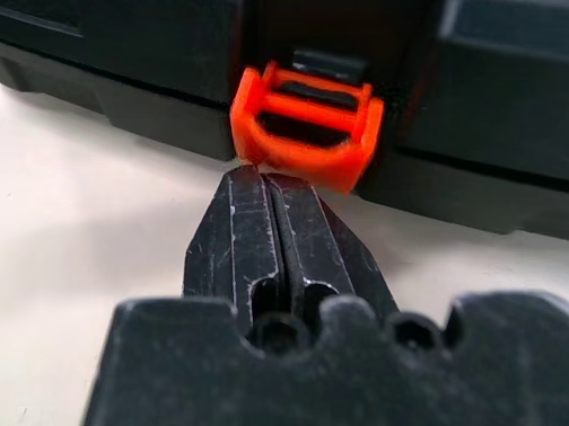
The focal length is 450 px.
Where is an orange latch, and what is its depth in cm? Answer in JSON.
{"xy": [294, 98], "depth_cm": 8.9}
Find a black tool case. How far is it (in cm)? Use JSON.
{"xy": [125, 9], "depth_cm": 9.0}
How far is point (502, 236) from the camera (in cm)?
11.4
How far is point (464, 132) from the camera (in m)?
0.084
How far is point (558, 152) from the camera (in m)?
0.082
